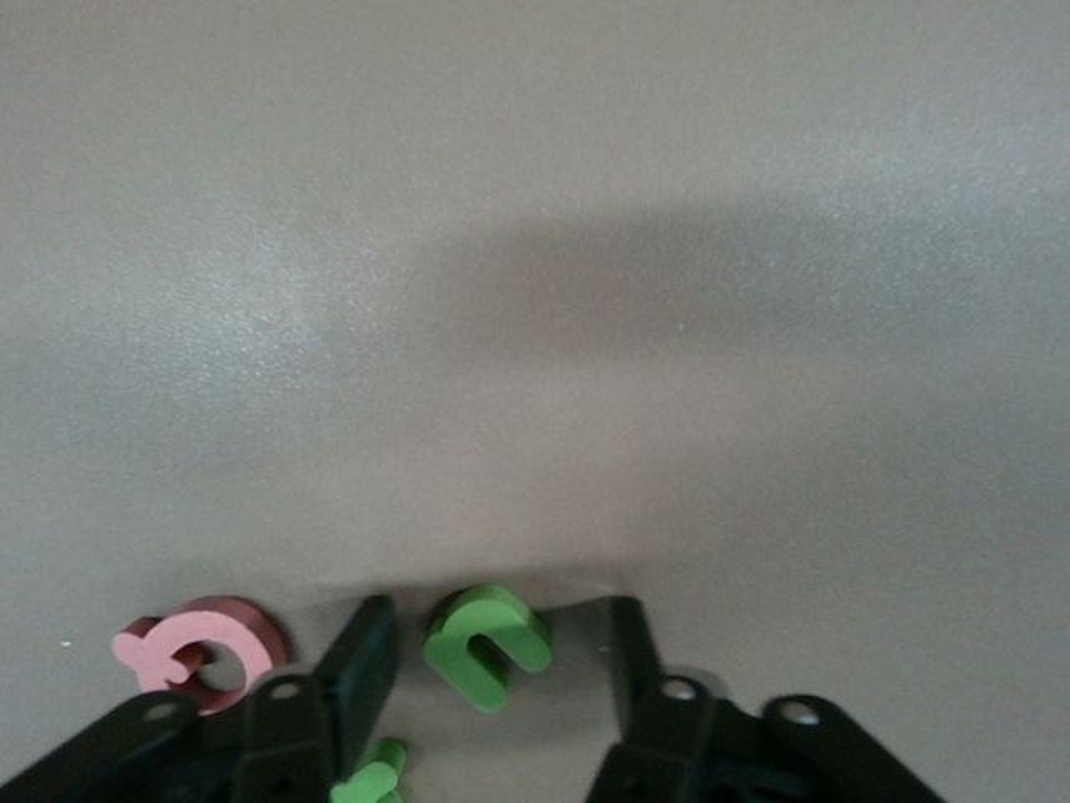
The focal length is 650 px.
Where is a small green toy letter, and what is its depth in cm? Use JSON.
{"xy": [489, 611], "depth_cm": 14.6}
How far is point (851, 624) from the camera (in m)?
0.15
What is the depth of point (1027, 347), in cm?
14.4
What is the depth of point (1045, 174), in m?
0.14
